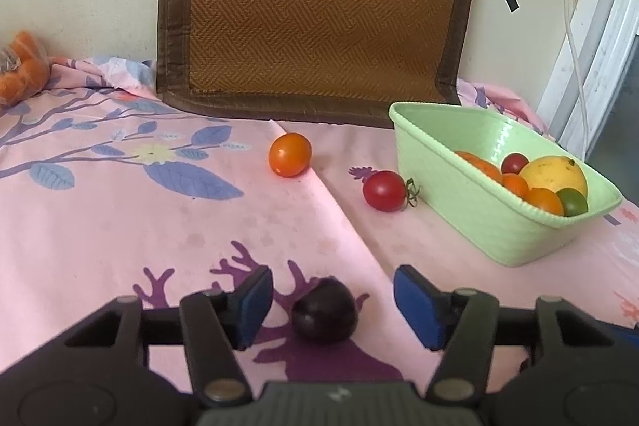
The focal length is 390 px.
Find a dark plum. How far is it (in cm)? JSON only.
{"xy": [324, 311], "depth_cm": 15.1}
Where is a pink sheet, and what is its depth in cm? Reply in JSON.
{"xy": [70, 241], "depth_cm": 16.3}
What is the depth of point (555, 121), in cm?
62.7
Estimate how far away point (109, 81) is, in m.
0.343
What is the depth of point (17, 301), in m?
0.122
